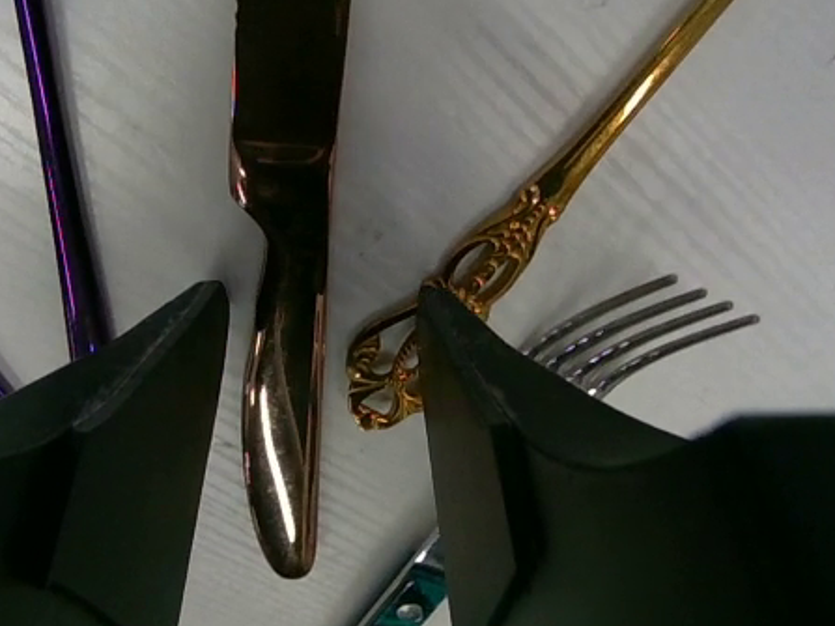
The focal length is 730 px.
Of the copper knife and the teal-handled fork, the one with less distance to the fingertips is the copper knife.
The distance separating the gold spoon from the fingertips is 7.8 centimeters.
